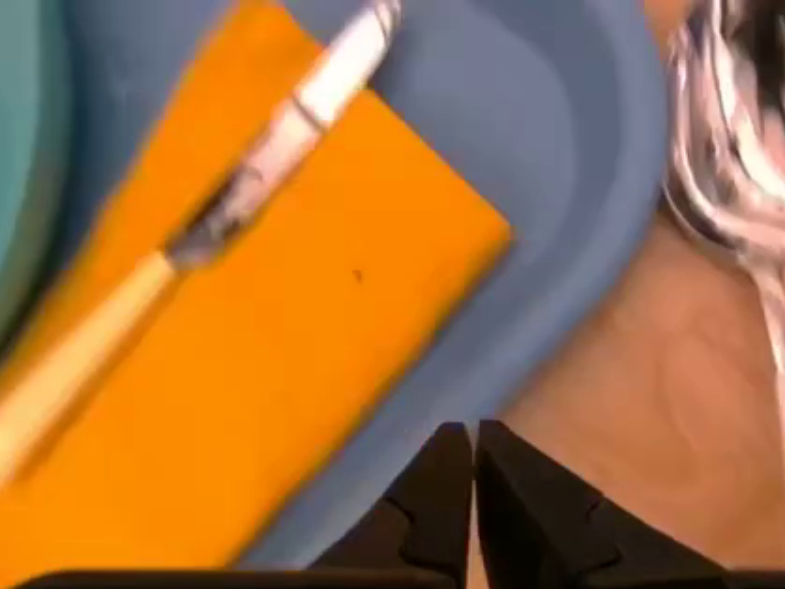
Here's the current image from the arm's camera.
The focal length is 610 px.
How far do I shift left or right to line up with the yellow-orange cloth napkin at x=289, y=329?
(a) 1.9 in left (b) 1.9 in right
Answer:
a
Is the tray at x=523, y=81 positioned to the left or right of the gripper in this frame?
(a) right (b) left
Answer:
a
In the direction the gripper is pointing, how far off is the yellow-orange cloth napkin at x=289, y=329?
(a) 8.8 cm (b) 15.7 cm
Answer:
a
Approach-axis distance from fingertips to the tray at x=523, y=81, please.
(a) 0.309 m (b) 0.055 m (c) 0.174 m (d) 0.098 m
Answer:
d
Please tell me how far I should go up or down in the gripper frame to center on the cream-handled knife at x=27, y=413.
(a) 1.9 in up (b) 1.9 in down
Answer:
b
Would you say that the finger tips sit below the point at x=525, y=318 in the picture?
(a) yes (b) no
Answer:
a
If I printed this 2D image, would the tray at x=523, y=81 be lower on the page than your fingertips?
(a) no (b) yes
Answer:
a
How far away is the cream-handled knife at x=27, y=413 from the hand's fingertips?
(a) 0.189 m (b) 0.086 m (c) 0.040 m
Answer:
a
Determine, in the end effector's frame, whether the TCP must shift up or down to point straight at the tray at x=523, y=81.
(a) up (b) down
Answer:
a
